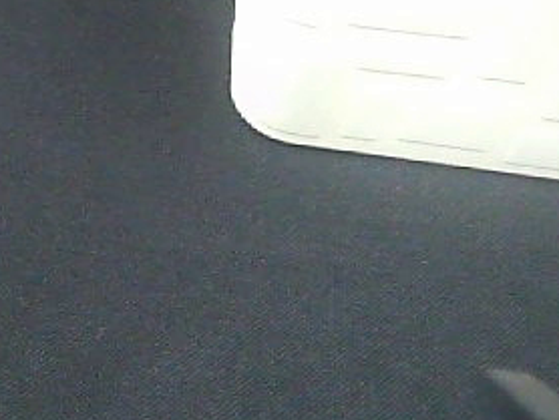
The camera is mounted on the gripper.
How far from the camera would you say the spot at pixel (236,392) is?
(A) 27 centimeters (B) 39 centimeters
B

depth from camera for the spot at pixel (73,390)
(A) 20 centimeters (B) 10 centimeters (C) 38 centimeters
C

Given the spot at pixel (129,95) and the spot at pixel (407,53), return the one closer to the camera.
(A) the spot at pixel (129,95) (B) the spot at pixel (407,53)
B

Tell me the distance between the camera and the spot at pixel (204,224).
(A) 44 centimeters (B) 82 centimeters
A

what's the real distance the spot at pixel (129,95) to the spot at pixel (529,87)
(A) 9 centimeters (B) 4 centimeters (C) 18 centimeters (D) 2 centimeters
C

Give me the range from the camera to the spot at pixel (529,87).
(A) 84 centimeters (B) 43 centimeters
B

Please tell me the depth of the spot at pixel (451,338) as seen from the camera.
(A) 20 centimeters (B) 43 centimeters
B

